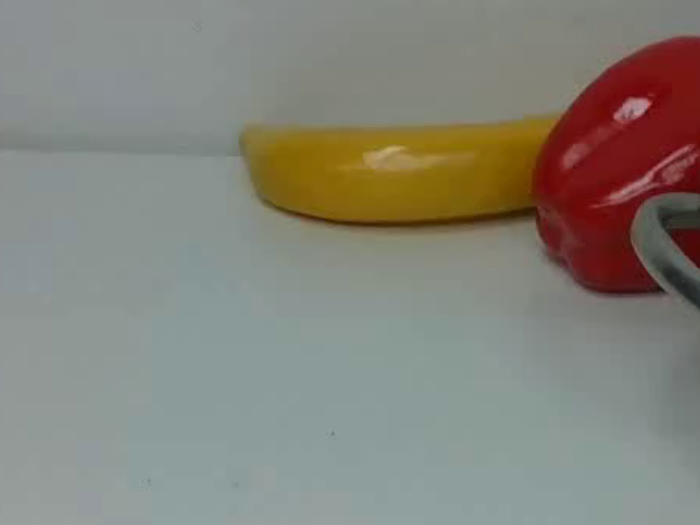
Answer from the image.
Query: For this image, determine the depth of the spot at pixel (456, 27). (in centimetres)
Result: 55.9 cm.
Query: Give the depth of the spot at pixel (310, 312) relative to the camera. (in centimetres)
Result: 48.3 cm.
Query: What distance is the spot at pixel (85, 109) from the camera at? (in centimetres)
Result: 58.7 cm.
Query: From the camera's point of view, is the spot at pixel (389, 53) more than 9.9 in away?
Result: Yes.
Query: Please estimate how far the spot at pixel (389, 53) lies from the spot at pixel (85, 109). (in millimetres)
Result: 128 mm.
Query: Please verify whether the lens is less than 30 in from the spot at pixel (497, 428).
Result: Yes.
